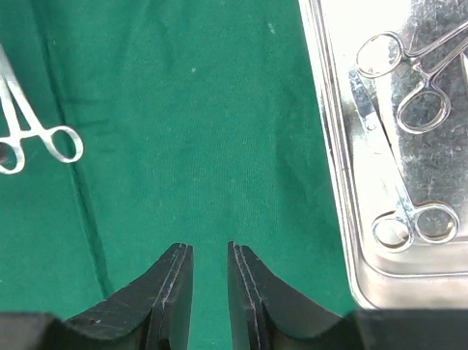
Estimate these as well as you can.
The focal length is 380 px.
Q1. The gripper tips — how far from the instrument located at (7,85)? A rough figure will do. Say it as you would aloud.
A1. Twenty-six centimetres

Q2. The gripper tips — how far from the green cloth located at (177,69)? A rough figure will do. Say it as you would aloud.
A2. Sixteen centimetres

